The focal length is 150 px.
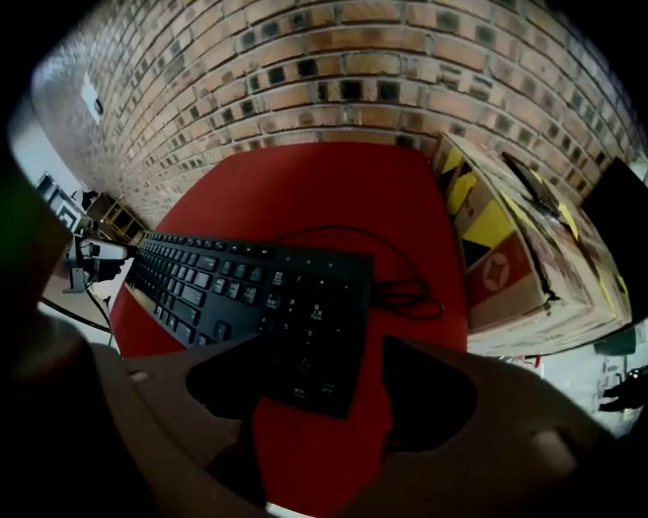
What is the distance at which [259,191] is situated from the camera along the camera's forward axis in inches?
9.98

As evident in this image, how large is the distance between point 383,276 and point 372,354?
0.07 metres

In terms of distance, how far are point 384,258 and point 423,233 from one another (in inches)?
2.69

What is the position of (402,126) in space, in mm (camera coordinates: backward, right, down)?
(-263, 181, -305)

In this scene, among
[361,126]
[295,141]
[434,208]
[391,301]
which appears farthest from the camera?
[295,141]

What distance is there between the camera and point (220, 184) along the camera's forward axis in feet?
1.01

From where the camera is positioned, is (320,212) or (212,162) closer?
(320,212)

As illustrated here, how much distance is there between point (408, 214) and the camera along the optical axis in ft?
0.60

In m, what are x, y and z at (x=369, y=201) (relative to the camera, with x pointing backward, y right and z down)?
(-0.204, 0.064, -0.082)

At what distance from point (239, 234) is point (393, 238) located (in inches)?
8.04

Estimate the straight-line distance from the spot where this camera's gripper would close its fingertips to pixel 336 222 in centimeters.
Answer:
13.2

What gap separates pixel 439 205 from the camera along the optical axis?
0.19m

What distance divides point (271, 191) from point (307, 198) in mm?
75

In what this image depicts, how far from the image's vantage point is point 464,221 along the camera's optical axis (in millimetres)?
159

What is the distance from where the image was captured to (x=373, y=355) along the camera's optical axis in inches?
4.24

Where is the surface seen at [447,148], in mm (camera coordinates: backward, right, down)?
(-211, 242, -219)

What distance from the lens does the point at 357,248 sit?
16.3 centimetres

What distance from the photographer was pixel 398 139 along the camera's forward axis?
0.950ft

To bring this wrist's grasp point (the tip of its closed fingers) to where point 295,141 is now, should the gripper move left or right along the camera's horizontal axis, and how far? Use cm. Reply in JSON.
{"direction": "left", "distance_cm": 7.3}

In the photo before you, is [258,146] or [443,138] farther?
[258,146]

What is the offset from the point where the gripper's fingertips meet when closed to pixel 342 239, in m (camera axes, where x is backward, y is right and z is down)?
(-0.066, 0.029, -0.076)

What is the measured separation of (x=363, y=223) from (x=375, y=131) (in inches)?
11.53

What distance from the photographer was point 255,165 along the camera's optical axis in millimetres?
328

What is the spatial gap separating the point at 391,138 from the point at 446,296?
37.4cm

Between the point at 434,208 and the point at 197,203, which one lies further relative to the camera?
the point at 197,203

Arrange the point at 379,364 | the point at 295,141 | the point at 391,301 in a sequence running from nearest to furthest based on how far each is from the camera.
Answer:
the point at 379,364
the point at 391,301
the point at 295,141

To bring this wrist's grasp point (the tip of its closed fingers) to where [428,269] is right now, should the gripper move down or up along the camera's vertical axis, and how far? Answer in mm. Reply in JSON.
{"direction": "up", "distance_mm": 42}
